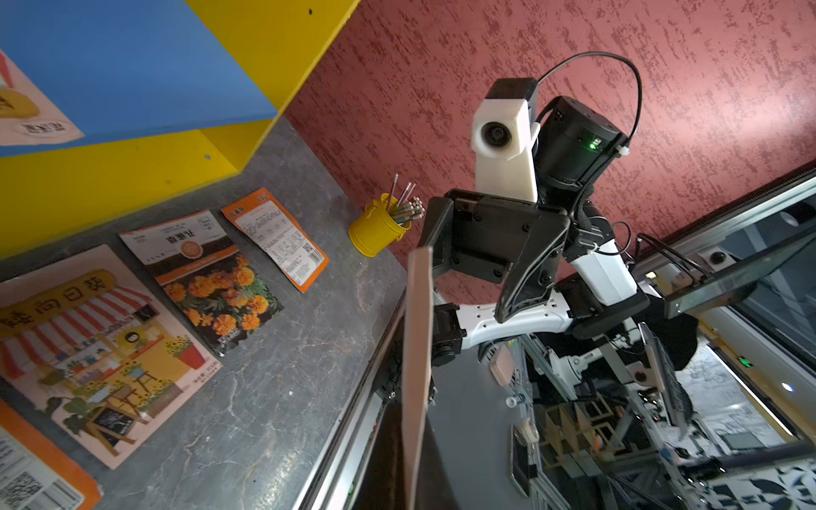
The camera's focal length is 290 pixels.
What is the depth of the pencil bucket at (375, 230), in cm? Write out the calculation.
Real size ~ 8.8 cm
Opposite edges: (364, 211), (389, 244)
Apparent size = sqrt((389 - 364)**2 + (244 - 211)**2) = 41 px
Distance = focal length * real size / apparent size = 290 * 8.8 / 41 = 62.2 cm
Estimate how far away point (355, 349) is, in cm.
50.9
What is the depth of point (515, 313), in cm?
19.6
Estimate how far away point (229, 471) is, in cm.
29.4
